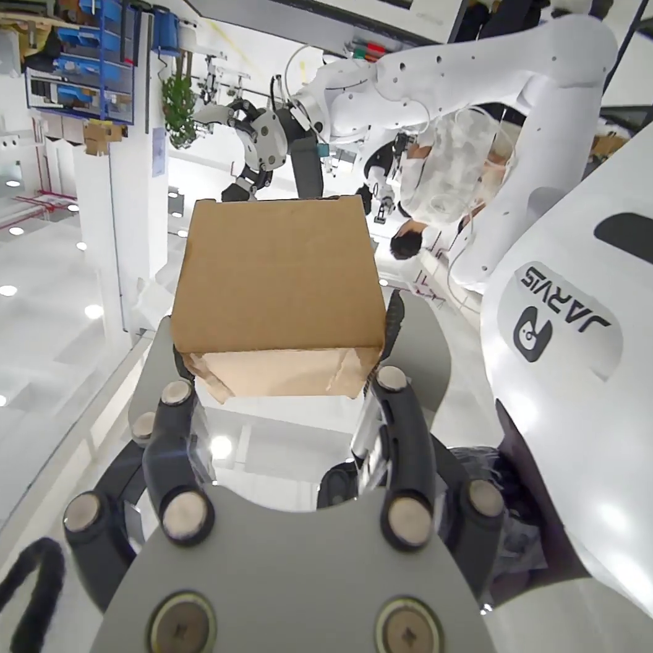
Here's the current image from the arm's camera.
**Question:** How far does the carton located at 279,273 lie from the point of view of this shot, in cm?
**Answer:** 11.0

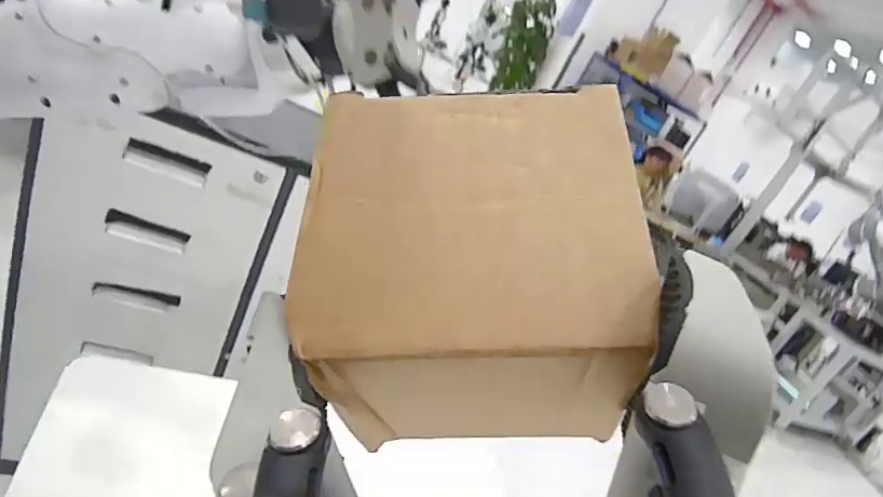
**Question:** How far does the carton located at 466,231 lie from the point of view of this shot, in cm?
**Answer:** 10.8

